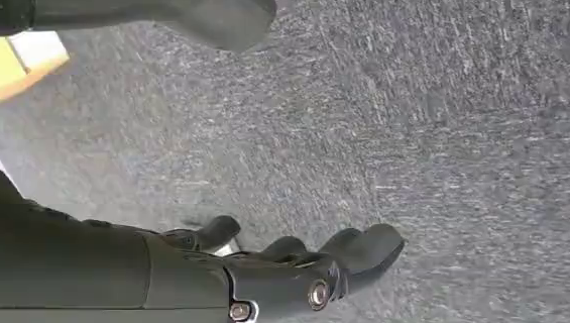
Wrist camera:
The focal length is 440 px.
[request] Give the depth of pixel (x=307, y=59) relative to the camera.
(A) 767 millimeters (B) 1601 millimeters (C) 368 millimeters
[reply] A
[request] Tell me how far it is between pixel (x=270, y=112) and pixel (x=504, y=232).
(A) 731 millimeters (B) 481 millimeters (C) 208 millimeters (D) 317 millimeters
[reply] B
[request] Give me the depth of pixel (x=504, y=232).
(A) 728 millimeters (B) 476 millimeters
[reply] A
